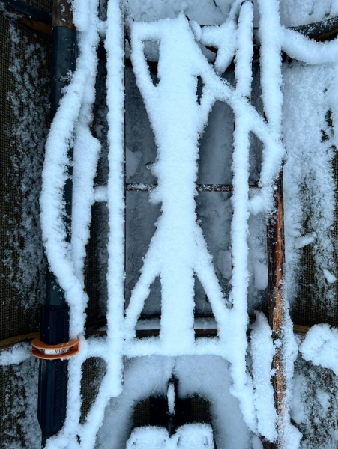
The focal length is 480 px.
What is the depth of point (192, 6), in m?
0.649
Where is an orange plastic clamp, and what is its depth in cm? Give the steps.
Pixel: (54, 349)
Edges: (31, 350), (78, 349)
Apparent size = sqrt((78 - 31)**2 + (350 - 349)**2) = 47 px
True size ~ 5.0 cm
Distance from the camera = focal length * true size / apparent size = 480 * 5.0 / 47 = 51.1 cm
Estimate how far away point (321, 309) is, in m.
0.602
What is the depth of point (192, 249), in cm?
55.4
